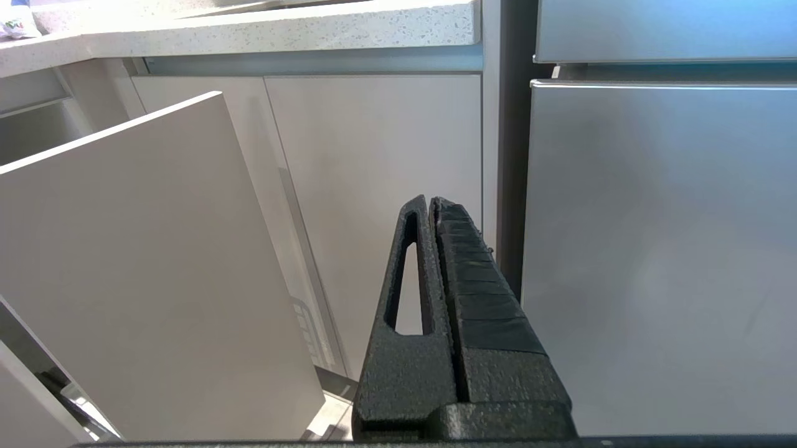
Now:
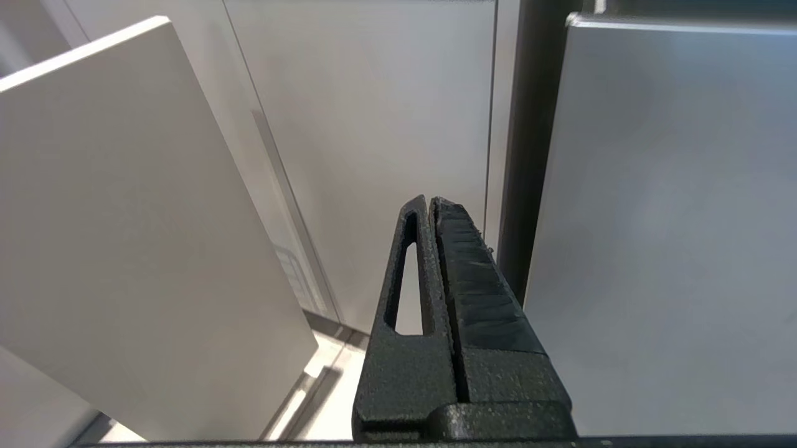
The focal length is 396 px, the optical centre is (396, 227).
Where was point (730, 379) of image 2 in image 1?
[715, 403]
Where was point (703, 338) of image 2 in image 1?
[682, 359]
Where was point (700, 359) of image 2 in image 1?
[684, 383]
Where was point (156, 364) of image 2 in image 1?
[175, 398]
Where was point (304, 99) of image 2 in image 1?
[325, 159]
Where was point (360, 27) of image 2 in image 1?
[374, 100]
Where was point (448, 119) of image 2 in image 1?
[446, 173]
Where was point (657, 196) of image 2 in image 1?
[618, 224]
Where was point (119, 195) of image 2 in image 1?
[166, 233]
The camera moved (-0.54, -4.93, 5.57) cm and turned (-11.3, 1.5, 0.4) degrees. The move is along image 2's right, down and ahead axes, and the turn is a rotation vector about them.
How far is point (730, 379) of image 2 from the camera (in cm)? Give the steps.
Same point in image 1: (715, 403)
Lens distortion: too large to triangulate
Depth by eye ≈ 36.2 cm
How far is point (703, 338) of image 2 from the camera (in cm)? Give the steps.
Same point in image 1: (682, 359)
Lens distortion: too large to triangulate
Depth by eye ≈ 34.6 cm
